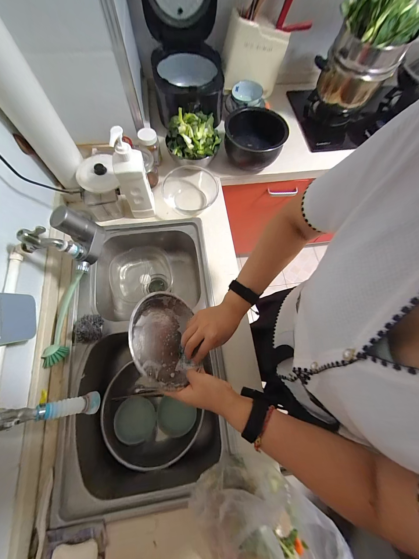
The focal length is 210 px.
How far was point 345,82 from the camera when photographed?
0.771 m

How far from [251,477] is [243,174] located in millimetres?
939

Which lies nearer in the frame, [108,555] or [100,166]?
[108,555]

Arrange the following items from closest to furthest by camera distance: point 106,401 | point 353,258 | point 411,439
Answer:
point 411,439, point 353,258, point 106,401

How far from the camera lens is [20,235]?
1.510 feet

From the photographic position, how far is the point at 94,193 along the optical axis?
667mm

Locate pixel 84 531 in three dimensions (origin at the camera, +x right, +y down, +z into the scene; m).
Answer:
(-0.274, 0.553, 0.464)

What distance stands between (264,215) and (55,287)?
0.918m

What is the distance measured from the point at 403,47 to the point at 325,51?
406 millimetres

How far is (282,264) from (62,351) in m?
0.593

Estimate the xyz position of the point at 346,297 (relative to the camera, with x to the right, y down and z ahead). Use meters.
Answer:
(0.160, 0.021, 0.247)

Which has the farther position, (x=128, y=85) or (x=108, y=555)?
(x=128, y=85)

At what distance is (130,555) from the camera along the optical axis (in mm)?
456

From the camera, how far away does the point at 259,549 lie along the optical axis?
431 millimetres

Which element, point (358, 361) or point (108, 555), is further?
point (108, 555)

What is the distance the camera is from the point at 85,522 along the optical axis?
46.5 centimetres

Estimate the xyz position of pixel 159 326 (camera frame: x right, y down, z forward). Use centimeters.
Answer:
(-10.5, 9.8, 44.1)

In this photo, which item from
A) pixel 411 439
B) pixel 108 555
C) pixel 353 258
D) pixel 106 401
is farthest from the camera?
pixel 106 401

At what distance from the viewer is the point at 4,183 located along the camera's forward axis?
53.6 centimetres

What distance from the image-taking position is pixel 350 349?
234mm

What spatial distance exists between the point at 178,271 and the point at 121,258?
8.90 inches

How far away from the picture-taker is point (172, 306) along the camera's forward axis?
472 millimetres

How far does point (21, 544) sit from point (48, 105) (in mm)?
1011
